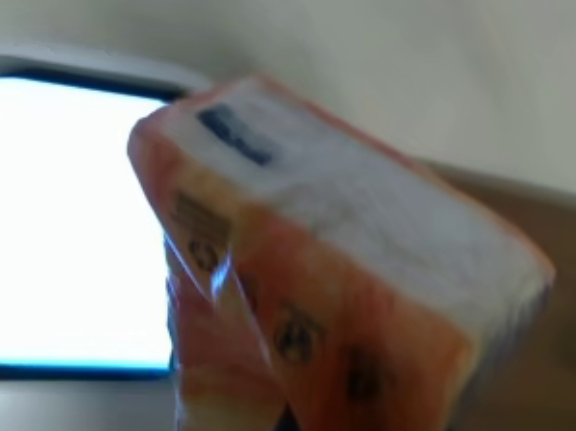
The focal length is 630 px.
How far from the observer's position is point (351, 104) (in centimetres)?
26.0

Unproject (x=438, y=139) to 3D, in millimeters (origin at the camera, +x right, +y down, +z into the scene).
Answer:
(68, -34, 275)

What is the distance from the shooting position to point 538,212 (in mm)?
313

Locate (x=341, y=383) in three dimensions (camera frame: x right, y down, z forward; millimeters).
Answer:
(6, 19, 69)

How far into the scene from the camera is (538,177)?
300 millimetres

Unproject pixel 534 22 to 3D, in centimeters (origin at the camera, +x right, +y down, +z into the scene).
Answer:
(9.6, -7.6, 23.4)

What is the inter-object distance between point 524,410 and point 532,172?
4.46 inches

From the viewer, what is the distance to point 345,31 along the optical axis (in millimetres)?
235

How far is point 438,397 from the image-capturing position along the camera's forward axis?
6.6cm

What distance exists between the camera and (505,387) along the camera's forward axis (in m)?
0.278

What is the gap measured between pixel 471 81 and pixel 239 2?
9.9 cm

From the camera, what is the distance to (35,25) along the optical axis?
228 millimetres

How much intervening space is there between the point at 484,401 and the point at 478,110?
0.423 feet

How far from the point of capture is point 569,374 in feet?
0.957

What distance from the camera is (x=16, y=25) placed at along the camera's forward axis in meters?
0.232
